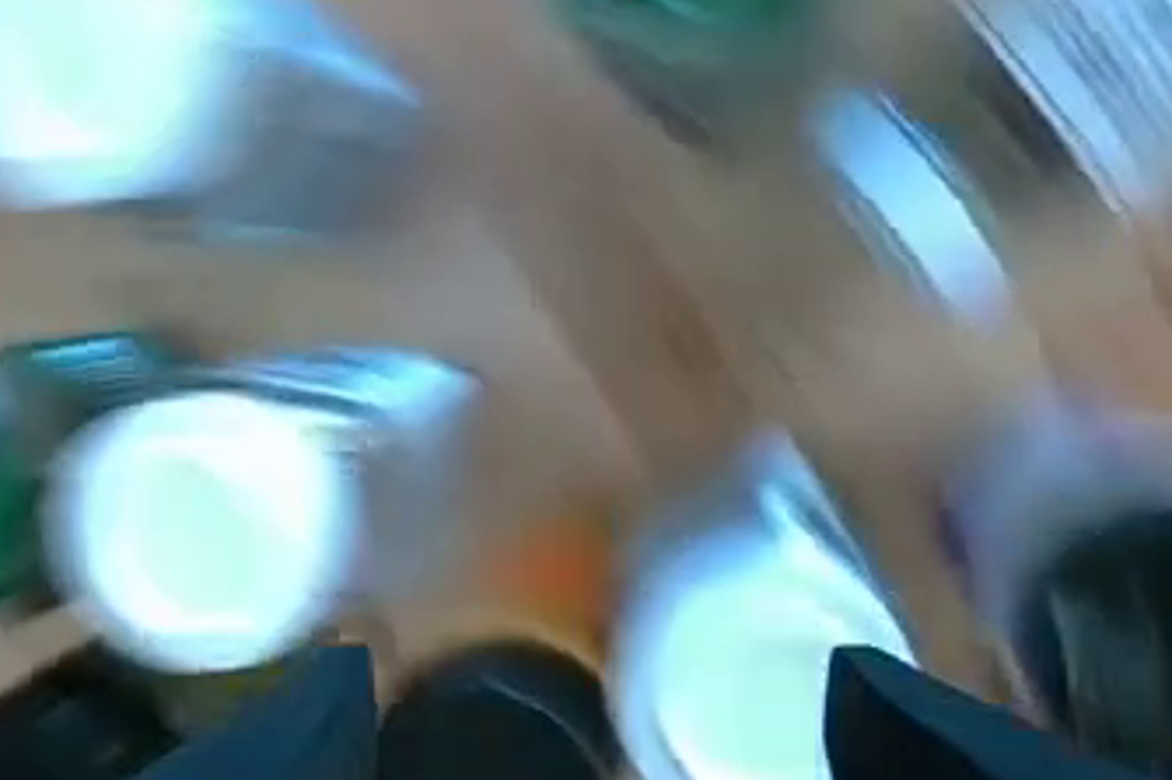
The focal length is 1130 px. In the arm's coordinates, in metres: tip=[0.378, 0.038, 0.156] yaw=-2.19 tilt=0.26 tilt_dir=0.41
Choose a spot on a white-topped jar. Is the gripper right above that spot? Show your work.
White-topped jar: pixel (743, 676)
Where the gripper would land: (697, 415)
Gap right in the image: about 0.014 m
Gap up in the image: about -0.021 m
Image right, in the arm's axes = (cos(yaw), sin(yaw)) = (cos(-2.19), sin(-2.19)) = (-0.580, -0.814)
Image up, in the arm's axes = (-sin(yaw), cos(yaw)) = (0.814, -0.580)
Move = gap right * image right + gap up * image up = 0.014 * (-0.580, -0.814) + (-0.021) * (0.814, -0.580) = (-0.025, 0.001) m
New position = tip + move = (0.378, 0.038) + (-0.025, 0.001) = (0.353, 0.039) m
Distance to move = sqrt((-0.025)^2 + 0.001^2) = 0.025 m
Lined up (within 0.02 m)? 0.025 >= 0.02, so no
